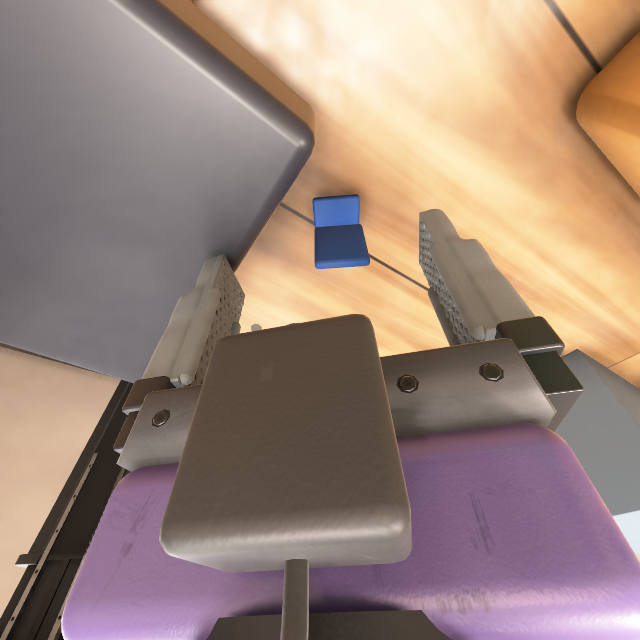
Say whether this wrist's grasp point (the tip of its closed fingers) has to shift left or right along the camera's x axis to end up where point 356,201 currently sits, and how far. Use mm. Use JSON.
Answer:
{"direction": "right", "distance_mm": 20}

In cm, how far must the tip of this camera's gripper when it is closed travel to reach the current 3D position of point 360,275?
8.0

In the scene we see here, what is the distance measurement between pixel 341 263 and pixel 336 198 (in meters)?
0.056

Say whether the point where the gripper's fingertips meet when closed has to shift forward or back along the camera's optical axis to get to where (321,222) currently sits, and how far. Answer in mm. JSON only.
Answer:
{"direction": "forward", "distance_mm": 39}

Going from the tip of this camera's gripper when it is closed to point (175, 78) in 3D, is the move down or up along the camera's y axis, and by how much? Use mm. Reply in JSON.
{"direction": "up", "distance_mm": 51}

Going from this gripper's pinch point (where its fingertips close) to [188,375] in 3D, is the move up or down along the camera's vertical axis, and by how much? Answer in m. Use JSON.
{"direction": "down", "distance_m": 0.050}

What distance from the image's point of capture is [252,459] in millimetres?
41

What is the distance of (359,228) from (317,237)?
2.5 centimetres

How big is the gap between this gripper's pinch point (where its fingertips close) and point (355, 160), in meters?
0.065

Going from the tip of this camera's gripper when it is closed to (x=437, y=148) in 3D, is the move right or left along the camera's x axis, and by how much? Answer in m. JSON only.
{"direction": "right", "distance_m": 0.064}

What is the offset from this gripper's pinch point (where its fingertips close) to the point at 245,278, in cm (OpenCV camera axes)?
(-5.8, 0.0, 7.6)

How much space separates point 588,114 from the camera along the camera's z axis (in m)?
0.140

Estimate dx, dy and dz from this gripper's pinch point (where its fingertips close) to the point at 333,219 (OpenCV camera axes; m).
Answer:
(0.007, -0.032, 0.038)

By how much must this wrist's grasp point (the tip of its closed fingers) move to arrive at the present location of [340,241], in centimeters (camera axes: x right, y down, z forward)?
(0.9, -1.0, 0.9)

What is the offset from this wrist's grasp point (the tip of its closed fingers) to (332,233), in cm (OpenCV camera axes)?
(0.5, -1.7, 1.5)

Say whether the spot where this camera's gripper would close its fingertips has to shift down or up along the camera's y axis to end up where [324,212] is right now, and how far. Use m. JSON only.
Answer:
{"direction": "up", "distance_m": 0.035}

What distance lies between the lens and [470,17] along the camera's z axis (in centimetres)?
13.4

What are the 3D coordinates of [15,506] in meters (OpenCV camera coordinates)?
(-1.115, 0.683, 1.116)

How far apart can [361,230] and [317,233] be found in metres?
0.025

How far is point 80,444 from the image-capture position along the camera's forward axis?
132.7cm
